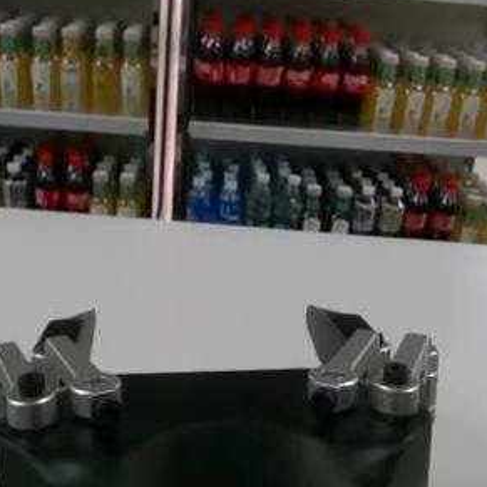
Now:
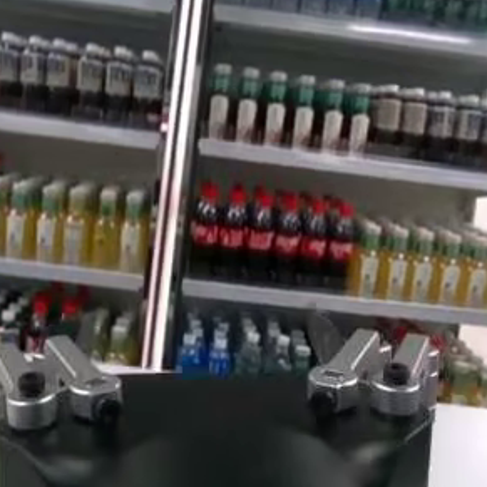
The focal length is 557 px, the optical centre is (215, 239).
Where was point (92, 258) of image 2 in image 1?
[93, 103]
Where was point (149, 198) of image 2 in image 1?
[148, 33]
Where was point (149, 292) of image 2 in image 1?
[155, 135]
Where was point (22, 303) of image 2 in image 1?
[27, 154]
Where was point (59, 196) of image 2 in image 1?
[51, 37]
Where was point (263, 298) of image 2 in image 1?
[274, 138]
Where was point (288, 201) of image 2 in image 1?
[299, 30]
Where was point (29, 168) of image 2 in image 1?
[15, 6]
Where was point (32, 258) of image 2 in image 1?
[30, 106]
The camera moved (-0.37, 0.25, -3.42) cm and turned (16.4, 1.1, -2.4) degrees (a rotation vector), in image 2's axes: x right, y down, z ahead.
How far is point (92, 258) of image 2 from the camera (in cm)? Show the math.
Match in image 1: (93, 103)
Lens distortion: small
With the camera's turn undone = (93, 103) rotated by (-16.4, -1.1, 2.4) degrees = (88, 260)
Disparity in x = 88 − 92 = -4 px, too small to triangulate
Estimated depth ≈ 142.4 cm
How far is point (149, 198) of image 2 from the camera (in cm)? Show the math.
Match in image 1: (148, 33)
Lens distortion: small
With the camera's turn undone = (148, 33) rotated by (-16.4, -1.1, 2.4) degrees = (146, 198)
Disparity in x = 146 − 149 = -3 px, too small to triangulate
Estimated depth ≈ 144.8 cm
